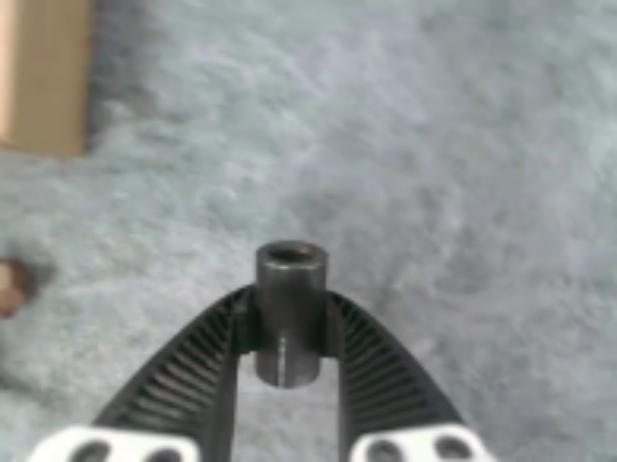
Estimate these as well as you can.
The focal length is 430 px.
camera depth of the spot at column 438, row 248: 15.0 cm
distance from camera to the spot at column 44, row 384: 14.6 cm
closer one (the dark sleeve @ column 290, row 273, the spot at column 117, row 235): the dark sleeve @ column 290, row 273
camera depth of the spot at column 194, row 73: 14.6 cm
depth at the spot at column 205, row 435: 7.8 cm
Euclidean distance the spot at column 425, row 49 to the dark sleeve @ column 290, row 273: 9.3 cm
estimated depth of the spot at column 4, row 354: 14.5 cm
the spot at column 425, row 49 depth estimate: 14.8 cm
